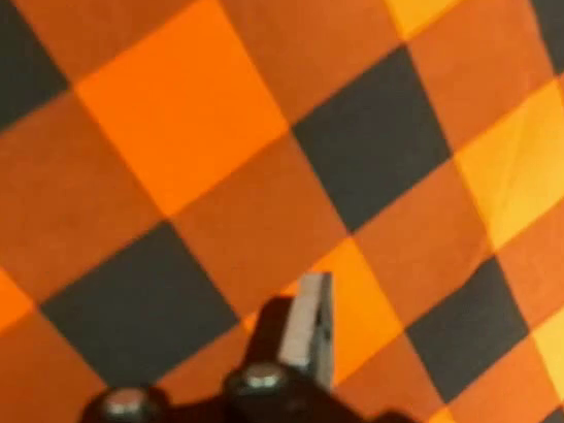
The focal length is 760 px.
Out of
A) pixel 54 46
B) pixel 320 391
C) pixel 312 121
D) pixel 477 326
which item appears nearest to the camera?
pixel 320 391

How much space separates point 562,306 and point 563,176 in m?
0.050

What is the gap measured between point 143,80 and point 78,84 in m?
0.015

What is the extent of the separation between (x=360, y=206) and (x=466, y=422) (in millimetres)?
98

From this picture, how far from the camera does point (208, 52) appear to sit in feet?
0.640

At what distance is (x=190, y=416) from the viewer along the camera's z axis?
117 mm

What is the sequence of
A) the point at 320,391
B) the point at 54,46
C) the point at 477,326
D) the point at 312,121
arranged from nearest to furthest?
the point at 320,391 → the point at 54,46 → the point at 312,121 → the point at 477,326

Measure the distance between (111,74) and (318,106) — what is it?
0.174 ft

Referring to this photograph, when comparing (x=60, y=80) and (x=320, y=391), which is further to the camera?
(x=60, y=80)

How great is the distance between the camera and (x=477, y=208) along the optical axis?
233mm

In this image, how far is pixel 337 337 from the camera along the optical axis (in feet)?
0.776

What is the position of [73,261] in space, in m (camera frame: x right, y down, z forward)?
(-0.053, 0.013, 0.207)

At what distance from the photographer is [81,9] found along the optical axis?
0.603 ft

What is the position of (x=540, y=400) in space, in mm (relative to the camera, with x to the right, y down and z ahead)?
(96, 71, 270)

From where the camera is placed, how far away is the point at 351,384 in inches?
9.61

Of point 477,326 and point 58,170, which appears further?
point 477,326

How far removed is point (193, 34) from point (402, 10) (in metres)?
0.056

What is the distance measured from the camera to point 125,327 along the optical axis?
217 millimetres

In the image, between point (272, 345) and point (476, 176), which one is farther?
point (476, 176)

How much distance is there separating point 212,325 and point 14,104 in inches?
3.14

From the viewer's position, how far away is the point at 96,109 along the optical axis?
194 mm

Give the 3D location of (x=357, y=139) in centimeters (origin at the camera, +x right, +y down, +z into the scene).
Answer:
(2.1, -2.0, 21.4)

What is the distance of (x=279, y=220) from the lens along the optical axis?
0.712ft
